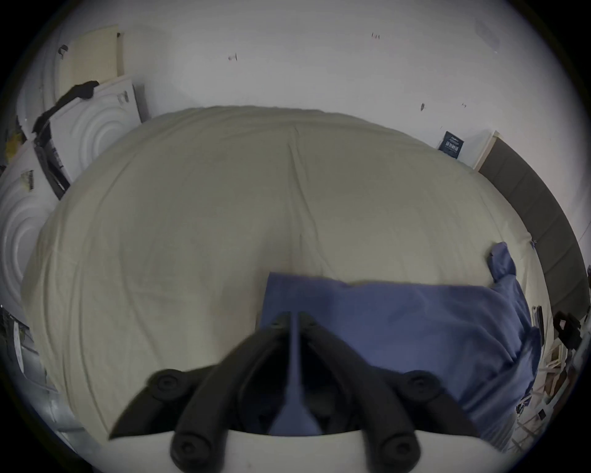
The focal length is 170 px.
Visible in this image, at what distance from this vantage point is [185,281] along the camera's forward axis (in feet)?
0.481

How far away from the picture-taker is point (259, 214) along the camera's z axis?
20.6 centimetres

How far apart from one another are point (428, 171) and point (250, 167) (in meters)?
0.472

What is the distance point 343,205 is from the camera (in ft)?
0.758

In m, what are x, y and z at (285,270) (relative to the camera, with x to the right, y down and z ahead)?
(-0.010, 0.032, 0.166)

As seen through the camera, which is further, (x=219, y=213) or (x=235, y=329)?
(x=219, y=213)

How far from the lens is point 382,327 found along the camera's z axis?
0.137 meters

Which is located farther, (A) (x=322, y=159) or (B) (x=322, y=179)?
(A) (x=322, y=159)

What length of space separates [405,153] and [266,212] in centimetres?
48.0

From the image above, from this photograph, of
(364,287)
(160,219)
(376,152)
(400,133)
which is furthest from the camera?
(400,133)

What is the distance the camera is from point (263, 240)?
0.605ft

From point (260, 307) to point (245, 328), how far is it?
23mm

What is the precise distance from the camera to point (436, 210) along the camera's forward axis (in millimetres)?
265

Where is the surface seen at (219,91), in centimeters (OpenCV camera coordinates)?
(-38.5, -73.2, 62.5)

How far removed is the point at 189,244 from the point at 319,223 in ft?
0.497

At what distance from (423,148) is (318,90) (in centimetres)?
53.5

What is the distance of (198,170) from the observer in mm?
253

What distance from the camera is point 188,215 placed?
0.638 feet

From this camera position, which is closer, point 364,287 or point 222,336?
point 222,336

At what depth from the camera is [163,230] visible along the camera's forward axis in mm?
177

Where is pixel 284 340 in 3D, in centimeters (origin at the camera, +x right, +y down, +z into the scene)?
(-0.6, 5.3, 8.0)

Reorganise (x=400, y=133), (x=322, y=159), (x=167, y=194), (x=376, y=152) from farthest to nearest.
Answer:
(x=400, y=133), (x=376, y=152), (x=322, y=159), (x=167, y=194)

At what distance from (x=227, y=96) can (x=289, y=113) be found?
1.482ft
